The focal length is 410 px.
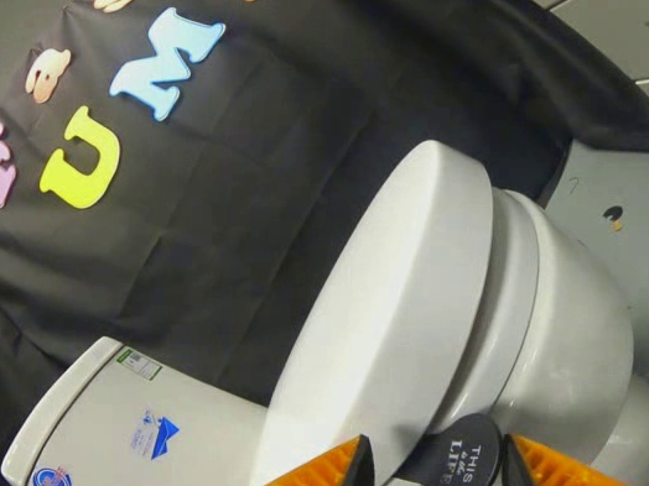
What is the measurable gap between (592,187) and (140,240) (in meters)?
1.229

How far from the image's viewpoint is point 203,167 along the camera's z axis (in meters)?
1.041

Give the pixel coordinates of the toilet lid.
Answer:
[387,317]

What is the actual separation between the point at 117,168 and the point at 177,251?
34.4 centimetres

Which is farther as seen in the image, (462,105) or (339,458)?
(462,105)

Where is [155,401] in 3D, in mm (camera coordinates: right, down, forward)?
(-251, 235, 490)

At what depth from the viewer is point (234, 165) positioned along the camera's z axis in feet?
3.390

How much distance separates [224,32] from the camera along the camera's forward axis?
998mm

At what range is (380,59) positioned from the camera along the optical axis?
3.206 feet

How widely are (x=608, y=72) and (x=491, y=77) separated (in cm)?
33.9

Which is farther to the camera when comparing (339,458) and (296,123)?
(296,123)

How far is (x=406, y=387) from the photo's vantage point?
0.509 feet

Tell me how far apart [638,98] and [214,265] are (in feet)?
3.737

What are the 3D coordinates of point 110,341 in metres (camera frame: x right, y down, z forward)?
(-0.343, 0.158, 0.549)

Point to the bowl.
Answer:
(571,341)

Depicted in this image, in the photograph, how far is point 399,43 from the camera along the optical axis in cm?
96.8

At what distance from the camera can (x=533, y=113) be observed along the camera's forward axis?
3.154 feet

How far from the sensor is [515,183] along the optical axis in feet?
3.267

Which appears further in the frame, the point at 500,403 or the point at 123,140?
the point at 123,140
